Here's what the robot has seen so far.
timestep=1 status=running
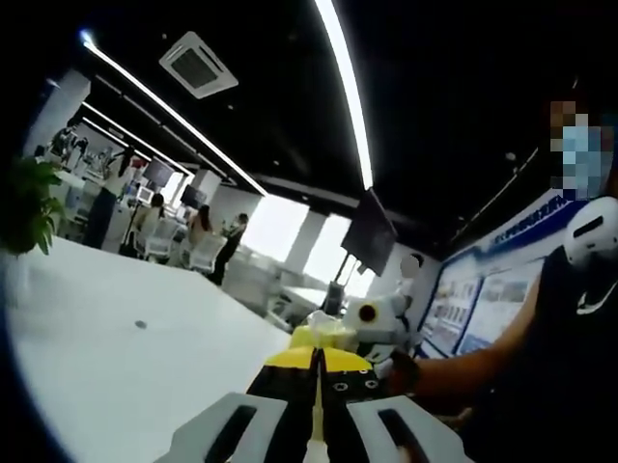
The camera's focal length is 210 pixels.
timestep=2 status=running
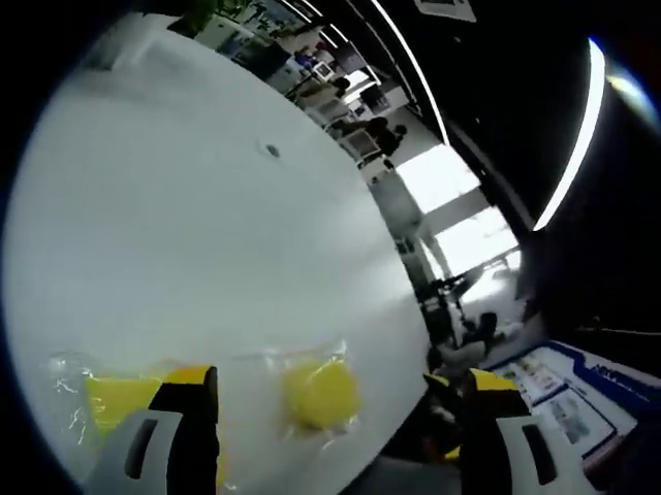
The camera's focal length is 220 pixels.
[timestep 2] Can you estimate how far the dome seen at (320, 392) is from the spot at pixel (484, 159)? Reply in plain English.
Best guess: 5.03 meters.
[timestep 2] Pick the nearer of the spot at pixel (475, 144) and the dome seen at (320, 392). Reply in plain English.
Closer: the dome seen at (320, 392)
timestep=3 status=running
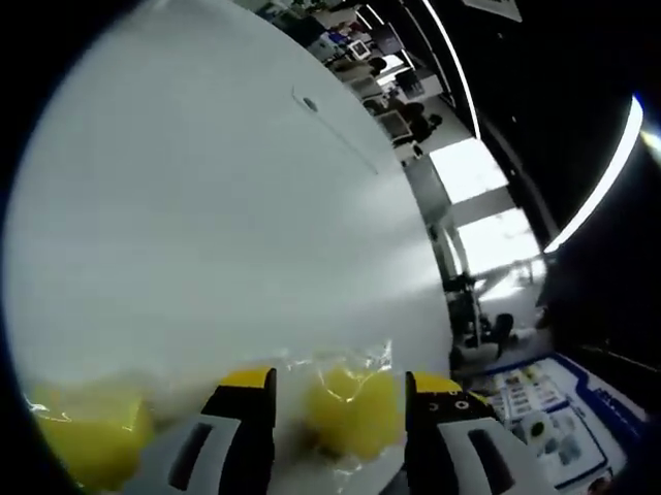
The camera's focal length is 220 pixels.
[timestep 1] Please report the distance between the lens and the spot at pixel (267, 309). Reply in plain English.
I'd estimate 1.72 meters.
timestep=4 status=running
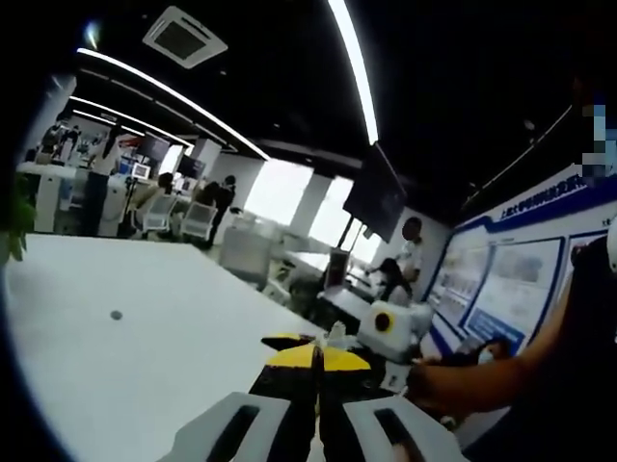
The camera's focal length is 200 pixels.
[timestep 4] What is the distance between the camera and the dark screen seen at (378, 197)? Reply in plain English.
The camera is 0.97 meters from the dark screen seen at (378, 197).
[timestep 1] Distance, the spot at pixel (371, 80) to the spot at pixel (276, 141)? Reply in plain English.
2.31 meters
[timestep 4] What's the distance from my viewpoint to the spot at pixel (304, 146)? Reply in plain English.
Approximately 4.29 meters.
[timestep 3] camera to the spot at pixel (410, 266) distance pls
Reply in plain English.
Around 0.47 meters.
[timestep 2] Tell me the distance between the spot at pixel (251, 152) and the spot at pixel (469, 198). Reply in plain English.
I get 5.38 meters.
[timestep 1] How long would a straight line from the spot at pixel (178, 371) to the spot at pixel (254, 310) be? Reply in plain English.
Best guess: 1.34 meters.
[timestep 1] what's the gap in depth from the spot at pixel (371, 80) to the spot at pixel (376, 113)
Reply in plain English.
That's about 0.45 meters.
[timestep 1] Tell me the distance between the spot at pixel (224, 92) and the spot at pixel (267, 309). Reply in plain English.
That's roughly 3.18 meters.
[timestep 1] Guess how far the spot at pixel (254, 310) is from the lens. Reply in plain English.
Around 1.64 meters.
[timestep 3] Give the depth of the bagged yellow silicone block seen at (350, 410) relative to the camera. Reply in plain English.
I'd say 0.17 meters.
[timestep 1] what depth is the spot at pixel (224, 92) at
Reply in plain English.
2.17 meters, roughly.
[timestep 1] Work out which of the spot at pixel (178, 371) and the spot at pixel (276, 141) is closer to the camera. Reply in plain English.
Looks like the spot at pixel (178, 371).
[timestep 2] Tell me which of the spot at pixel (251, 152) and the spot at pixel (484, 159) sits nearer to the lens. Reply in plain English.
Should be the spot at pixel (251, 152).
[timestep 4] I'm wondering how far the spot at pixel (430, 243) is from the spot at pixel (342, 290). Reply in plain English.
The distance is about 3.74 meters.
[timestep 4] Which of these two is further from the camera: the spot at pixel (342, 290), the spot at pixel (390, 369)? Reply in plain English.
My answer is the spot at pixel (342, 290).
